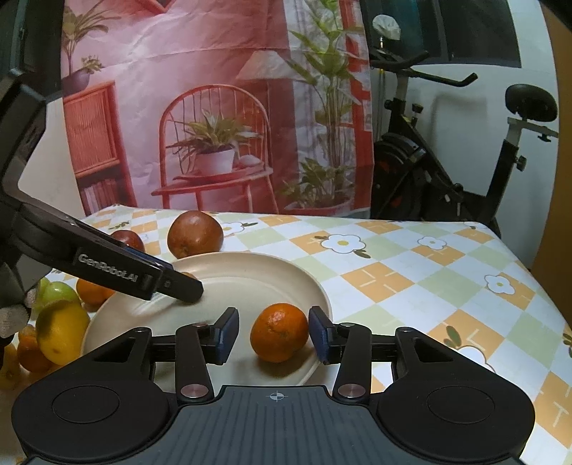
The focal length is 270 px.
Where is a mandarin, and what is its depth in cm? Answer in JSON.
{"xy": [279, 333], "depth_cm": 13.7}
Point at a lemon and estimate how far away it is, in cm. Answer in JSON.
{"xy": [62, 322], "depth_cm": 15.2}
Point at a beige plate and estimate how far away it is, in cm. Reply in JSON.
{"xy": [249, 281], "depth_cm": 25.2}
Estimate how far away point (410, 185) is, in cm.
106.1
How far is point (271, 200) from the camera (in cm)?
104.8
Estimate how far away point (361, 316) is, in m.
0.207
